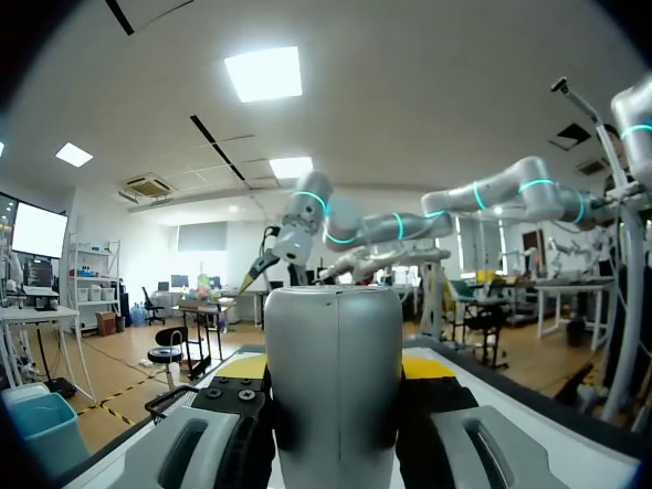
Which has the lower depth value, the probe @ <334, 370> or the point at <501, 242>? Answer: The probe @ <334, 370>
Depth comparison between the point at <494, 309> and the point at <231, 148>: which is farther? Answer: The point at <231, 148>
Could you estimate how far the point at <332, 130> is from the camera? I need it in m. No need to be exact. Answer: 2.5 m
